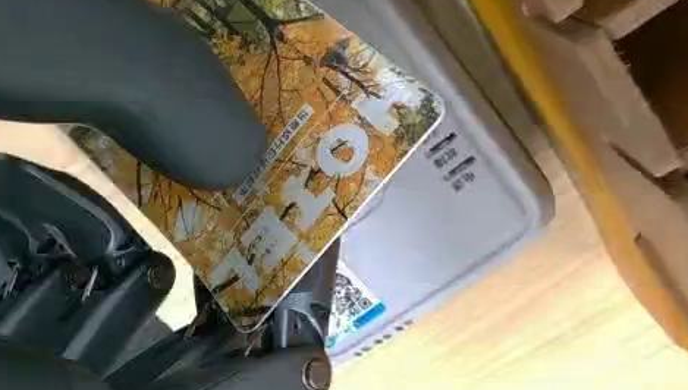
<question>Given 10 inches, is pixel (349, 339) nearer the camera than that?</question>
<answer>yes</answer>
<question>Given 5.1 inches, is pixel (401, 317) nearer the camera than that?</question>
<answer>no</answer>
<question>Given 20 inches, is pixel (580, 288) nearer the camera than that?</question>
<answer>yes</answer>
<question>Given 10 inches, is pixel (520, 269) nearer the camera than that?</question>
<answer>yes</answer>
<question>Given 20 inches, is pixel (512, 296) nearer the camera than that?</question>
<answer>yes</answer>
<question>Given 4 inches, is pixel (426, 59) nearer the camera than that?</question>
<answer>no</answer>
